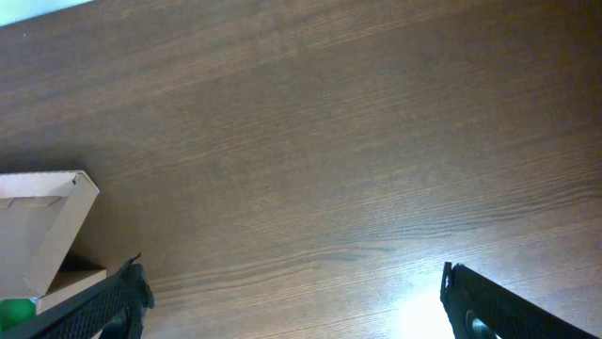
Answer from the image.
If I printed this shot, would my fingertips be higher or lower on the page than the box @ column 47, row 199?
In the shot, the fingertips appear lower than the box @ column 47, row 199.
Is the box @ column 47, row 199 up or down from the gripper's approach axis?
You'd move down.
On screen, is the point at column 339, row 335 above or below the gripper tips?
The point at column 339, row 335 appears below the gripper tips in the photo.
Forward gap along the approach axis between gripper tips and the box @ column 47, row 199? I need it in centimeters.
26.7 centimeters or so.
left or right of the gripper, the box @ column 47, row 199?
Going by the photo, left.
